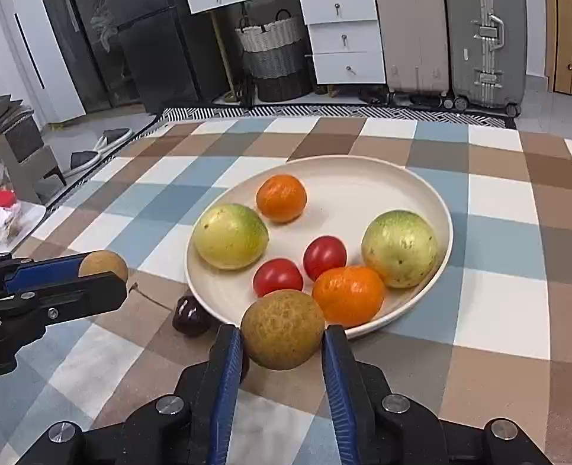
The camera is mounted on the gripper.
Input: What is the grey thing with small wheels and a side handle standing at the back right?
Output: A suitcase
Input: What distance separates the point at (353, 186) from the camera, in mm? Leave out the unit.
Output: 361
Input: Of the point at (357, 221) and the dark cherry @ (191, 312), is the latter farther from the camera?
Output: no
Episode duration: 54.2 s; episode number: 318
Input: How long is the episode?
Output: 54.2 s
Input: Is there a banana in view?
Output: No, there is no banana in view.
Input: Would you say the point at (276, 2) is behind the point at (144, 423), depth-wise, from the camera's view?
Output: yes
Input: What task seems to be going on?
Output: The gripper seems to be moving a round fruit at the edge of a plate of fruit.
